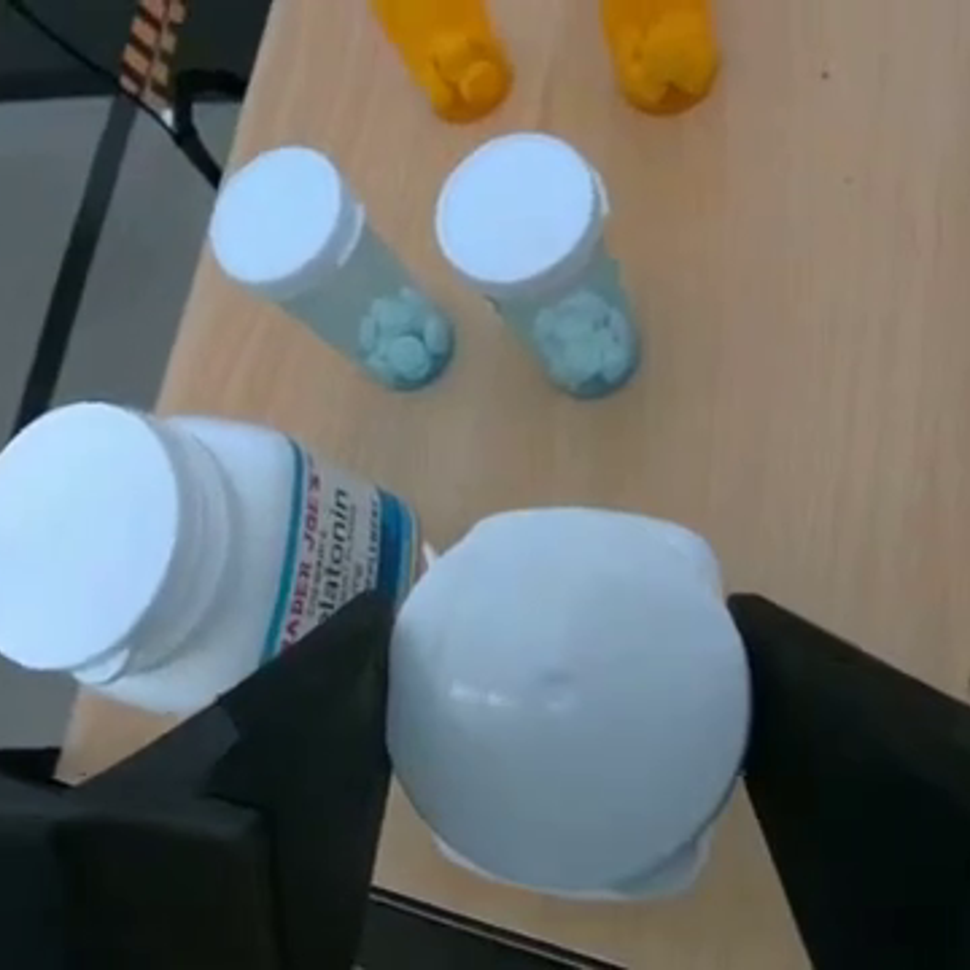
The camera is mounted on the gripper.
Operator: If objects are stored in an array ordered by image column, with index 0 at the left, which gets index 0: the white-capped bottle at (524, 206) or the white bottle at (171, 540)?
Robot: the white bottle
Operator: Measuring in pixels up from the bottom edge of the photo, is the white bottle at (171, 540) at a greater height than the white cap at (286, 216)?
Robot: no
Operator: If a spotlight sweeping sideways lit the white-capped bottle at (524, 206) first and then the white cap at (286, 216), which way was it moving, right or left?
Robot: left
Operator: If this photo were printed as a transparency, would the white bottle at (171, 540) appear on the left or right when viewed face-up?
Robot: left
